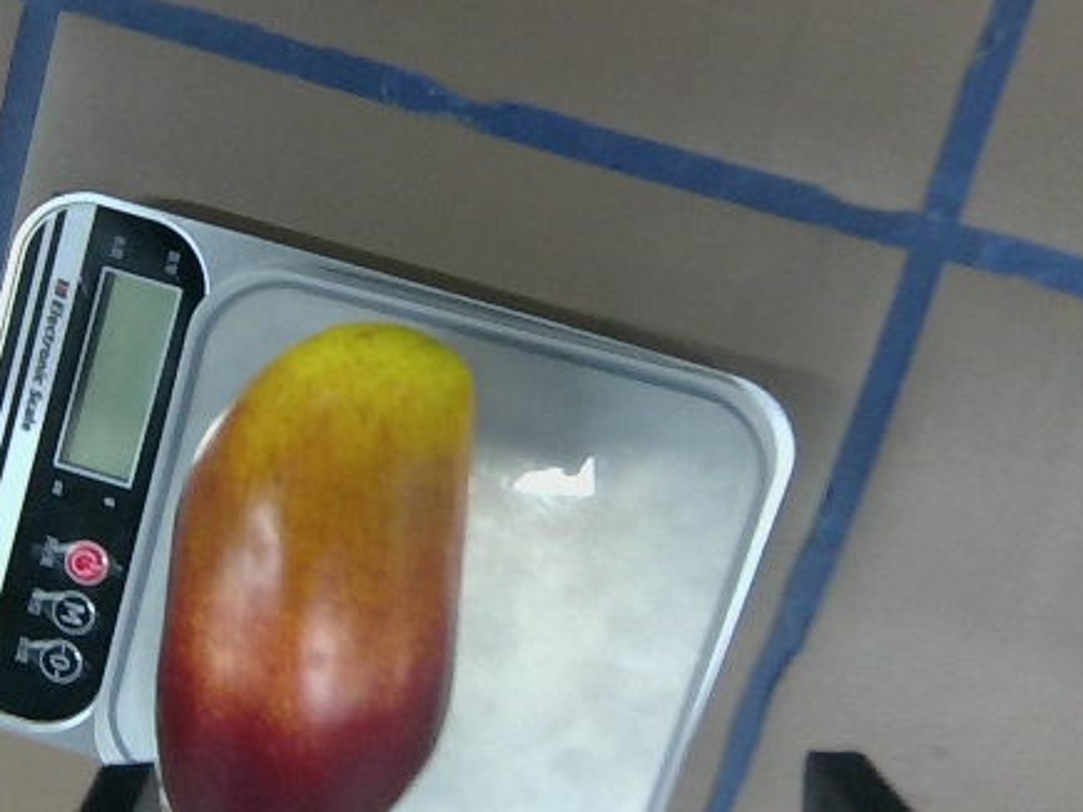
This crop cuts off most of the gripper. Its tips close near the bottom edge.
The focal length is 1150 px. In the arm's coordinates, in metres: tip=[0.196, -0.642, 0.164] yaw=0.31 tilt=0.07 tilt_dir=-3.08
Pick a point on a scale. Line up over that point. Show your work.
Scale: pixel (631, 467)
Going straight down, the gripper lands at: (475, 564)
Gap right in the picture ≈ 0.037 m
Gap up in the picture ≈ 0.024 m
Picture right, in the arm's axes = (cos(yaw), sin(yaw)) = (cos(0.31), sin(0.31)) = (0.952, 0.305)
Picture up, in the arm's axes = (-sin(yaw), cos(yaw)) = (-0.305, 0.952)
Move = gap right × picture right + gap up × picture up = 0.037 × (0.952, 0.305) + 0.024 × (-0.305, 0.952) = (0.028, 0.034) m
New position = tip + move = (0.196, -0.642) + (0.028, 0.034) = (0.224, -0.608) m
Distance to move = √(0.028² + 0.034²) = 0.044 m
Lined up already (within 0.02 m)? 0.044 ≥ 0.02, so no
